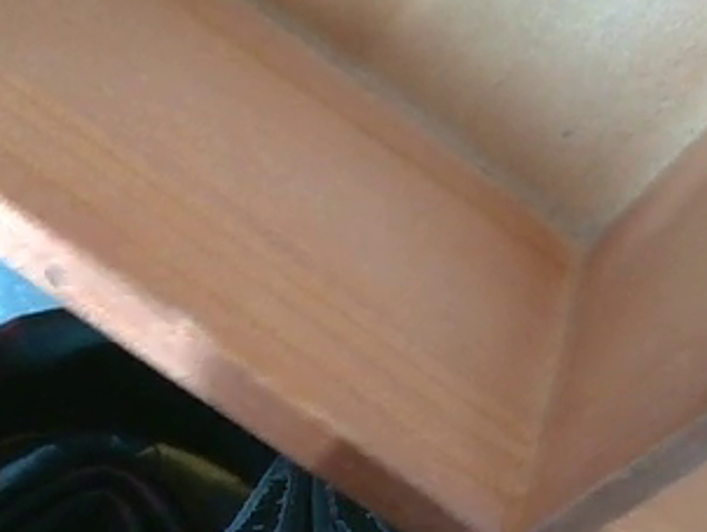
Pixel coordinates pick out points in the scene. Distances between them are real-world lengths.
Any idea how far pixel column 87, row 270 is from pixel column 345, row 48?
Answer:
46 mm
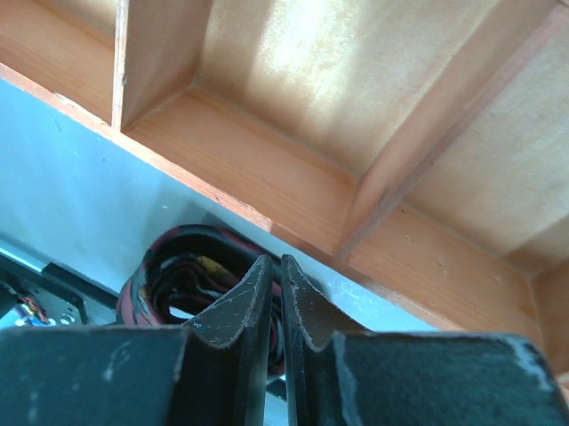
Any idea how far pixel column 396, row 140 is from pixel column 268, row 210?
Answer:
51 mm
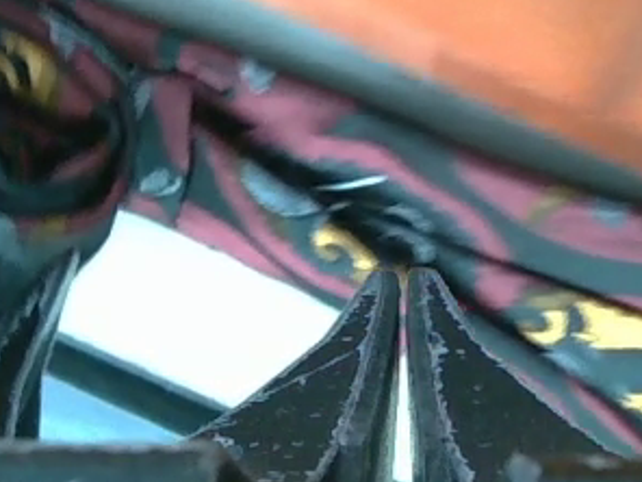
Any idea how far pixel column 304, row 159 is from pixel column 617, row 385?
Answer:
90 mm
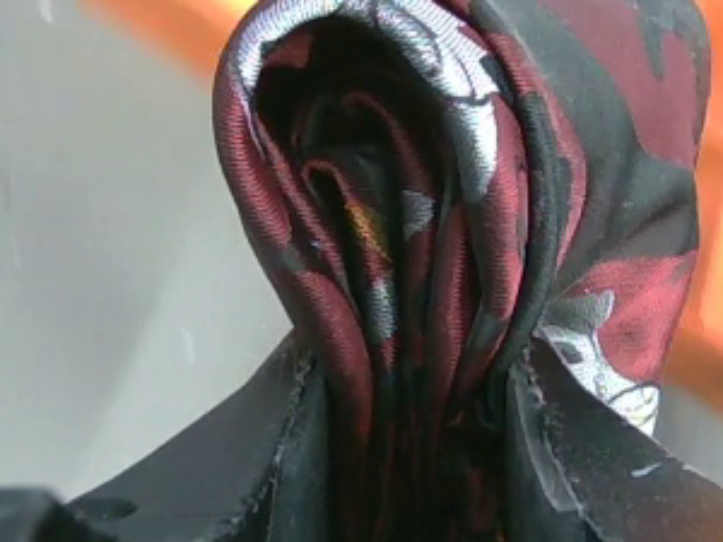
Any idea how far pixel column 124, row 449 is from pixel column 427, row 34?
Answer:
226 mm
